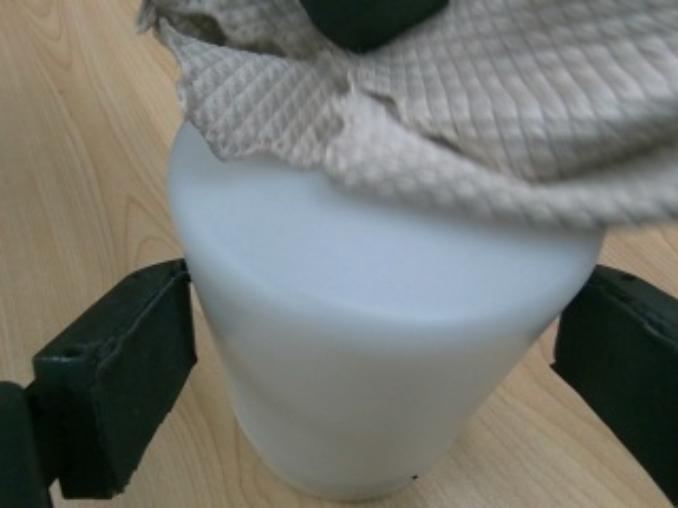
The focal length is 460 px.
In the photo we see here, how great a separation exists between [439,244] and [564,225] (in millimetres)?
18

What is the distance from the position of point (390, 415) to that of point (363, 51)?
0.234ft

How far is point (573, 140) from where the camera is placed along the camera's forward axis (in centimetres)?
6.3

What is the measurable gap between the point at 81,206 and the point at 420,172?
0.22m

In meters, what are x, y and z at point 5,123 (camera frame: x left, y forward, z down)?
(0.198, 0.270, -0.077)

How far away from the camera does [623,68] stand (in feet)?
0.22

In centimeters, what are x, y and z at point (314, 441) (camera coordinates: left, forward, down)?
(0.6, 11.6, 4.7)

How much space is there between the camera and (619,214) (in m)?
0.06

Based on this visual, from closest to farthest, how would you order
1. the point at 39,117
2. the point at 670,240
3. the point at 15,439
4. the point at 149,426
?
1. the point at 15,439
2. the point at 149,426
3. the point at 670,240
4. the point at 39,117

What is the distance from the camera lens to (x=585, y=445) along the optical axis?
172mm

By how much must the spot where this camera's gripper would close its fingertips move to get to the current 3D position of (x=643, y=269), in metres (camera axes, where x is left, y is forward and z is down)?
(-0.141, 0.112, 0.001)

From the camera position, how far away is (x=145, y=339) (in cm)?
7.6

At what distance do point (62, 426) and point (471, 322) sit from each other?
59 millimetres

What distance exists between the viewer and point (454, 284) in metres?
0.06

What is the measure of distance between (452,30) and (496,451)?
14.9 cm

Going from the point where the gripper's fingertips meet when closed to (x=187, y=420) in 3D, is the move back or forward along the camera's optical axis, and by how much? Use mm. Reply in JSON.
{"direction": "forward", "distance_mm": 58}

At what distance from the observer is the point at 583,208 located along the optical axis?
0.06 metres

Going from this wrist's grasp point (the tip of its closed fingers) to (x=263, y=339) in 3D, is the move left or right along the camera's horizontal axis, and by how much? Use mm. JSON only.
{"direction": "left", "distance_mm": 20}

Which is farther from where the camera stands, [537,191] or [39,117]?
[39,117]

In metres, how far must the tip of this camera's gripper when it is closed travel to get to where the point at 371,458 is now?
0.05

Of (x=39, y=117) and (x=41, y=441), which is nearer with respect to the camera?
(x=41, y=441)

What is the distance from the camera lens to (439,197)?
0.06 meters

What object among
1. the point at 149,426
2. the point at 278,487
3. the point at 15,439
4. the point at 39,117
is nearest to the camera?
the point at 15,439

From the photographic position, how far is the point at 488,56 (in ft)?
0.24

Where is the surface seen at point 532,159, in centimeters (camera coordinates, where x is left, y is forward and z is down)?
(-2.6, 6.1, -1.3)
